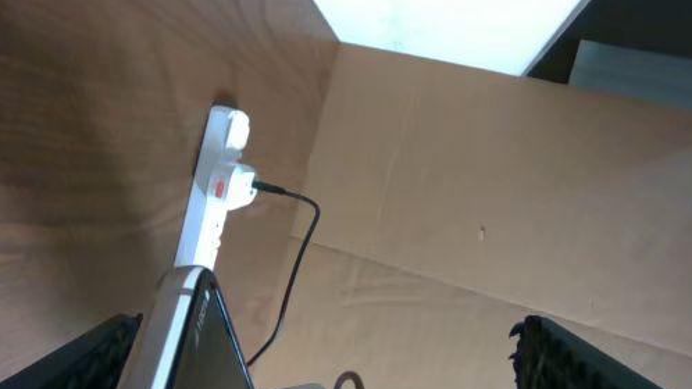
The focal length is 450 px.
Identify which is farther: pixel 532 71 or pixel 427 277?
pixel 427 277

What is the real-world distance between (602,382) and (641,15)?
0.787 m

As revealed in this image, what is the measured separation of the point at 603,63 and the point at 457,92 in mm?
258

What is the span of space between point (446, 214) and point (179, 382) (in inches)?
32.19

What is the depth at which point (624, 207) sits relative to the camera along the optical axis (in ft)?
2.582

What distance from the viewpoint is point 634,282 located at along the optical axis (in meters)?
0.784

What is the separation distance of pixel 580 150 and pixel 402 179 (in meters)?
0.318

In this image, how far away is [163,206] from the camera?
453 mm

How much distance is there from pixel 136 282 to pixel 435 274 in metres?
0.563

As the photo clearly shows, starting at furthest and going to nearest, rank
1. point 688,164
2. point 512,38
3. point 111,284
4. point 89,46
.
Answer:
1. point 688,164
2. point 512,38
3. point 111,284
4. point 89,46

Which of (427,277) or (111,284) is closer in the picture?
(111,284)

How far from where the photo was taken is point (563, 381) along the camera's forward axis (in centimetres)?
8.0

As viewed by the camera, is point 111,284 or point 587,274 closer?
point 111,284

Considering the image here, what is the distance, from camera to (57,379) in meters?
0.066

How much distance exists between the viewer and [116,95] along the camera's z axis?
0.346m

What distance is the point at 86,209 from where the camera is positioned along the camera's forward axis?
1.143 ft

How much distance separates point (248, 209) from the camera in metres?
0.665

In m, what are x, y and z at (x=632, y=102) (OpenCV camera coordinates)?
(0.497, -0.160, 0.782)

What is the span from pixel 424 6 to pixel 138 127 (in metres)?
0.423

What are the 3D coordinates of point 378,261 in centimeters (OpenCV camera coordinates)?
(6.3, 13.0, 88.3)

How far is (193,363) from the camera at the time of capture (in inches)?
2.86

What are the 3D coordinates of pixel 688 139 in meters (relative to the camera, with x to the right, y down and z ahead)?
(0.577, -0.093, 0.764)

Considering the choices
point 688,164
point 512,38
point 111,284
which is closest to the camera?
point 111,284
